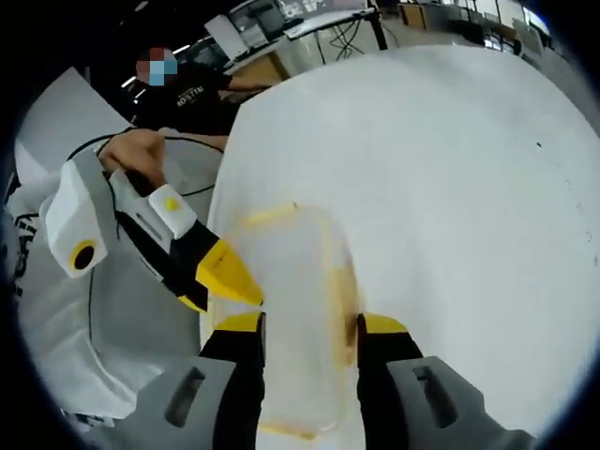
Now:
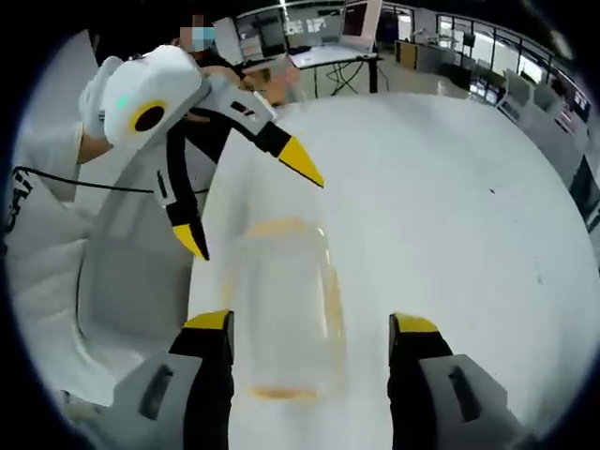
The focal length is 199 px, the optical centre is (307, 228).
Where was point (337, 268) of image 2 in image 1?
[349, 259]
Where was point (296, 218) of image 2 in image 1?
[300, 199]
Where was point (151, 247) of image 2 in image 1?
hidden
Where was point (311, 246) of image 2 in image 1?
[318, 231]
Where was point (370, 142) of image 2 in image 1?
[384, 100]
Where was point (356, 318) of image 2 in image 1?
hidden
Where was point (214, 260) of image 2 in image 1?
hidden
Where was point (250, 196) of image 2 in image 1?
[252, 180]
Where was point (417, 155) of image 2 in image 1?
[441, 108]
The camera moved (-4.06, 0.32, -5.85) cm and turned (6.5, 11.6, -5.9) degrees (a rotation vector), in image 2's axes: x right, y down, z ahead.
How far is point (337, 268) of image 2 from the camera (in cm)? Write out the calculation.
Same point in image 1: (349, 259)
Lens distortion: small
Corrected for the turn = (349, 259) rotated by (-6.5, -11.6, 5.9) degrees = (304, 284)
Disparity in x = 304 − 337 = -33 px
Pixels from centre = 304 − 307 = -3 px
Depth = (focal length × move right − pixels from centre × move ahead) ÷ disparity = (199 × (-4.06) − (-3) × (-5.85)) ÷ (-33) = (-807.94 − 17.55) ÷ (-33) = -825.49 ÷ (-33) = 25.0 cm
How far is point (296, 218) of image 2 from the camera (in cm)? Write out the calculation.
Same point in image 1: (300, 199)
Lens distortion: small
Corrected for the turn = (300, 199) rotated by (-6.5, -11.6, 5.9) degrees = (261, 219)
Disparity in x = 261 − 296 = -35 px
Pixels from centre = 261 − 307 = -46 px
Depth = (focal length × move right − pixels from centre × move ahead) ÷ disparity = (199 × (-4.06) − (-46) × (-5.85)) ÷ (-35) = (-807.94 − 269.1) ÷ (-35) = -1077.04 ÷ (-35) = 30.8 cm
